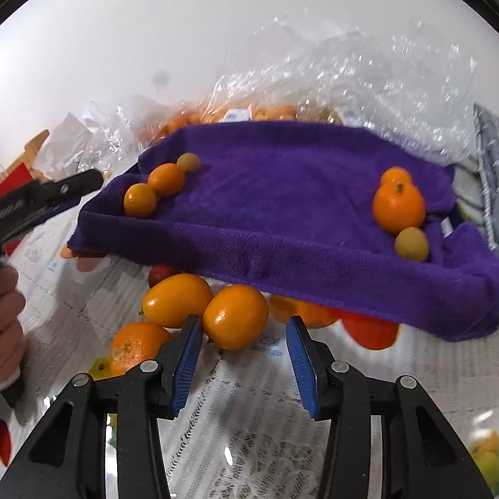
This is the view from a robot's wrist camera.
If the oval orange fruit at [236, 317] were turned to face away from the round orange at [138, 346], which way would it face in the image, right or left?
right
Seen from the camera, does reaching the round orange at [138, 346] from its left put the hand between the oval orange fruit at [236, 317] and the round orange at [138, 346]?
no
